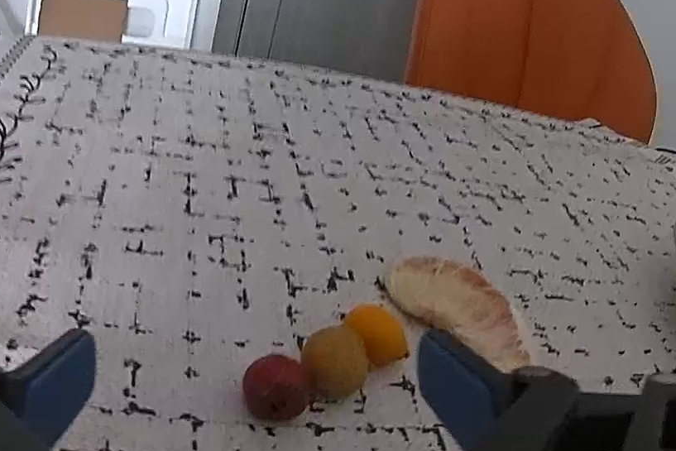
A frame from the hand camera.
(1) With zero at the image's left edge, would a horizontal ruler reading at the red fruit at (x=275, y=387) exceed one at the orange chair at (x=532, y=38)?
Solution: No
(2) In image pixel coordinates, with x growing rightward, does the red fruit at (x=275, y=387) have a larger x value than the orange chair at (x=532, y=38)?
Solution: No
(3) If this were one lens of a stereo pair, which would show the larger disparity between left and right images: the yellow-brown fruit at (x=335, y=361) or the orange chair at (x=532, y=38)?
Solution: The yellow-brown fruit
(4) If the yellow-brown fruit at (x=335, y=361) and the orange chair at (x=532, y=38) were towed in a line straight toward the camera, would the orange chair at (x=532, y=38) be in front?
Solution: No
